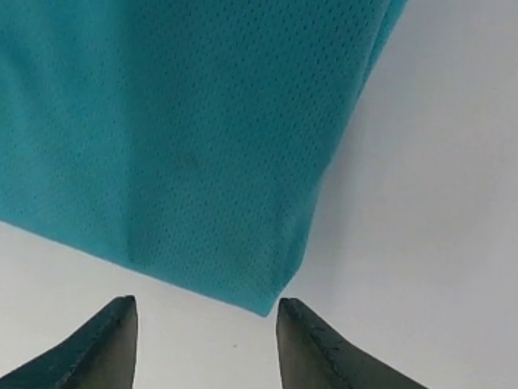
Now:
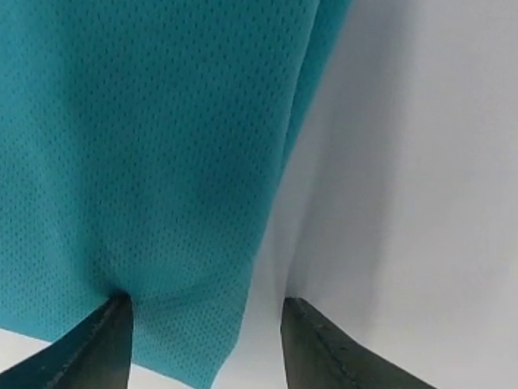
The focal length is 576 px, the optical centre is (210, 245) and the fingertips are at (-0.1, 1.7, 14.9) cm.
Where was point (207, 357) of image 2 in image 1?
[269, 280]
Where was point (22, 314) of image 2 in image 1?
[88, 229]
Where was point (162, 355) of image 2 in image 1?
[219, 280]
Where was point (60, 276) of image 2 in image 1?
[127, 190]
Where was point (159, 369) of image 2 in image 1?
[215, 294]
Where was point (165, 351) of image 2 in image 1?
[223, 276]
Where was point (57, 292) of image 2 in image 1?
[123, 208]
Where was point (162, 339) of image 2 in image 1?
[221, 264]
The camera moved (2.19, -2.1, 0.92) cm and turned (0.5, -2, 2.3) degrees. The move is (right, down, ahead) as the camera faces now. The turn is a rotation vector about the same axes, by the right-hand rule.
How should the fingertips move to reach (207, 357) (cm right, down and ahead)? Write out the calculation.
In image 1: (269, 280)
Lens distortion: small
Without the rotation = (269, 280) rotated by (-0.5, 2, -2.3) degrees = (291, 282)
Disparity in x = 291 - 207 = 84 px
Pixels from centre = 291 - 210 = 81 px
Depth = (focal length * move right - pixels from centre * move ahead) / disparity = (576 * 2.19 - 81 * 0.92) / 84 = (1261.44 - 74.52) / 84 = 1186.92 / 84 = 14.1 cm
Right of the camera = (x - centre x) * depth / focal length = (207 - 210) * 14.1 / 576 = -0.1 cm
Down from the camera = (y - centre y) * depth / focal length = (357 - 245) * 14.1 / 576 = 2.7 cm
Offset = (right, down, depth) - fingertips = (-0.1, 2.7, 14.1) - (-0.1, 1.7, 14.9) = (0.0, 1.0, -0.8) cm
Would the fingertips close on that exact spot? yes
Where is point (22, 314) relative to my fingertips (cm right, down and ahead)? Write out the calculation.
In image 1: (88, 229)
Lens distortion: small
Without the rotation = (88, 229) rotated by (-0.5, 2, -2.3) degrees = (108, 239)
Disparity in x = 108 - 22 = 86 px
Pixels from centre = 108 - 210 = -102 px
Depth = (focal length * move right - pixels from centre * move ahead) / disparity = (576 * 2.19 - (-102) * 0.92) / 86 = (1261.44 - (-93.84)) / 86 = 1355.28 / 86 = 15.8 cm
Right of the camera = (x - centre x) * depth / focal length = (22 - 210) * 15.8 / 576 = -5.2 cm
Down from the camera = (y - centre y) * depth / focal length = (314 - 245) * 15.8 / 576 = 1.9 cm
Offset = (right, down, depth) - fingertips = (-5.2, 1.9, 15.8) - (-0.1, 1.7, 14.9) = (-5.1, 0.2, 0.9) cm
Would the fingertips close on that exact spot? no
